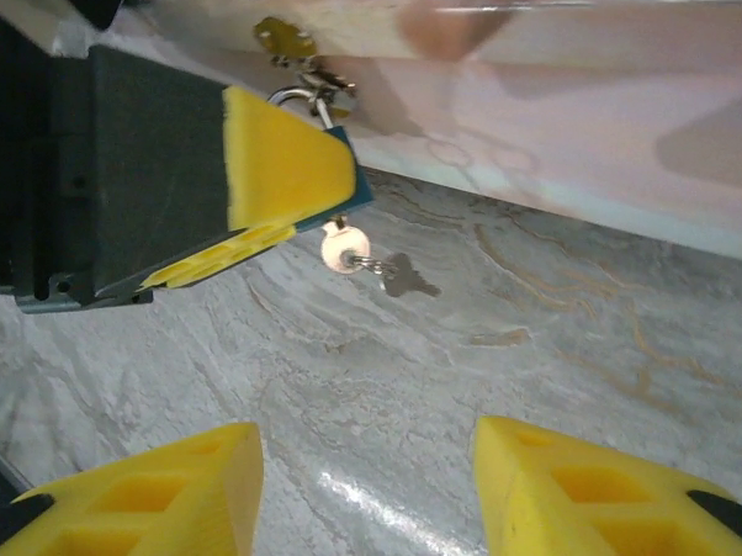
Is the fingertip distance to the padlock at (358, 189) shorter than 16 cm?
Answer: Yes.
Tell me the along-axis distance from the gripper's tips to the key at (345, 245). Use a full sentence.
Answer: Looking down the gripper's axis, the fingertips are behind the key at (345, 245) by 6 cm.
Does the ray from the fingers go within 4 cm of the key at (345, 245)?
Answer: Yes.
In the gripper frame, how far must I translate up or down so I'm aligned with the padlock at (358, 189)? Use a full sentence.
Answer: For the arm to point straight at the padlock at (358, 189), its up/down shift in the gripper's frame is 3 cm up.
